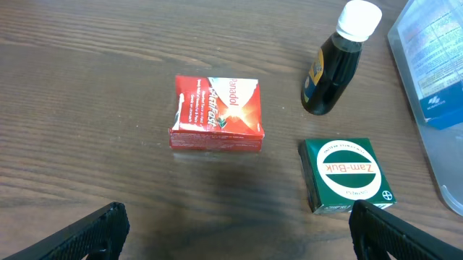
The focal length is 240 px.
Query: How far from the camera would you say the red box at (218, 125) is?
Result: 20.9 cm
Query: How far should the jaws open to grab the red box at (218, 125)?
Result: 7.7 cm
